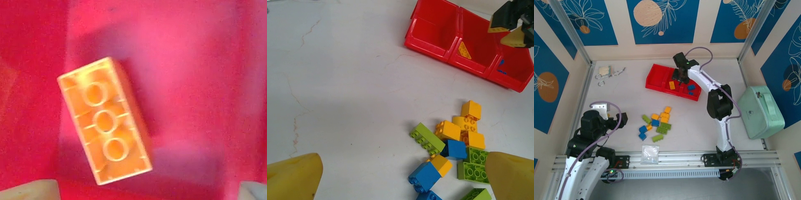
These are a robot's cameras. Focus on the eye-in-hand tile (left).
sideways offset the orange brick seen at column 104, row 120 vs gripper 2.4 cm left
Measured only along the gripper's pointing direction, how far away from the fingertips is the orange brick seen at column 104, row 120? 8.0 cm
